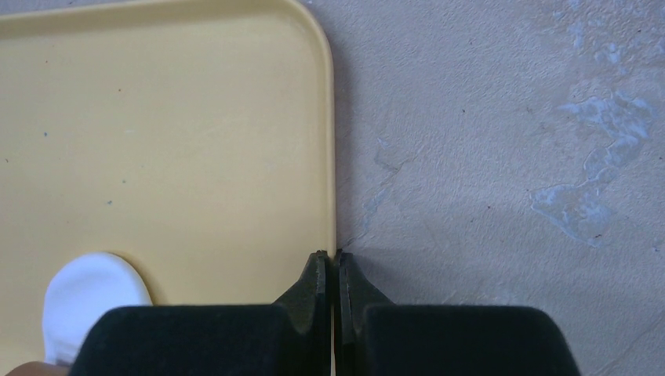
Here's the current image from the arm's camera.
Estimate the camera's range to pixel 647,79.
It's about 124 mm away.
Is the distance from the camera to pixel 601,168 smaller than the distance from the camera to pixel 193,128?
Yes.
When you look at this photo, can you tell me which of the two, pixel 421,31 or pixel 304,278, is positioned farther away from the camera that took it?
Pixel 421,31 is deeper.
Work out how far pixel 308,171 is from pixel 601,168.
About 117 mm apart.
In this picture, how far from the camera is pixel 419,93?
The depth is 140 mm.
Tell me how far into the scene pixel 308,171 sits, measured from the camera.
Estimated at 151 mm.
